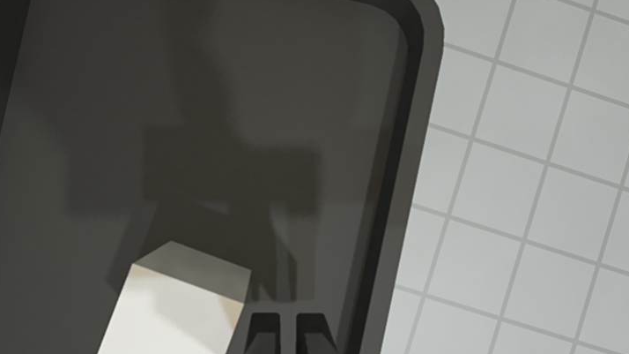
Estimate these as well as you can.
> Is the block inside 0.8 inches of the manipulator's finger tips?
no
> Does the tray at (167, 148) lie left or right of the jaws?
left
> Give the vertical distance between the gripper's pointing direction and the tray in the hand-mounted camera view. Give it in inches.
up 2.6 inches
